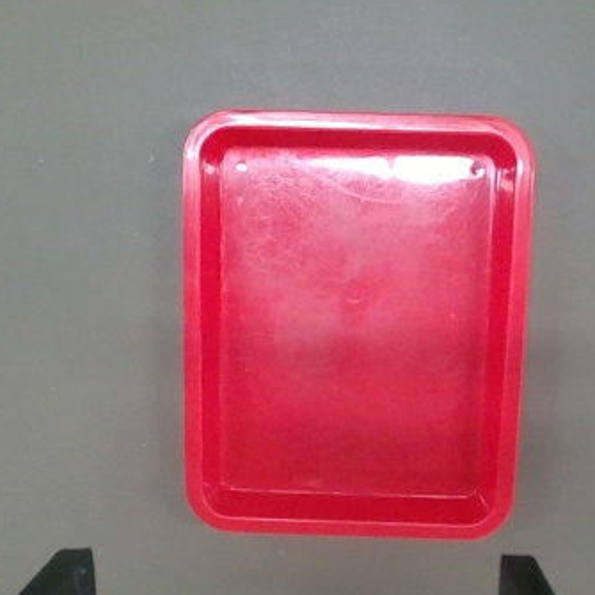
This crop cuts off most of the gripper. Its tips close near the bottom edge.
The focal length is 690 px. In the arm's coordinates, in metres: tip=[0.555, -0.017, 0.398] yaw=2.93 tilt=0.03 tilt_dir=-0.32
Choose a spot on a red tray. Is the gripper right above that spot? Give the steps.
Red tray: at (357, 244)
Going straight down, the gripper lands at: (345, 336)
Gap right in the image ≈ 0.011 m
Gap up in the image ≈ 0.075 m
Image right, in the arm's axes = (cos(yaw), sin(yaw)) = (cos(2.93), sin(2.93)) = (-0.978, 0.210)
Image up, in the arm's axes = (-sin(yaw), cos(yaw)) = (-0.210, -0.978)
Move = gap right · image right + gap up · image up = 0.011 · (-0.978, 0.210) + 0.075 · (-0.210, -0.978) = (-0.027, -0.071) m
Target = tip + move = (0.555, -0.017) + (-0.027, -0.071) = (0.528, -0.088) m
Length of the move = √((-0.027)² + (-0.071)²) = 0.076 m
Lined up (within 0.02 m)? 0.076 ≥ 0.02, so no
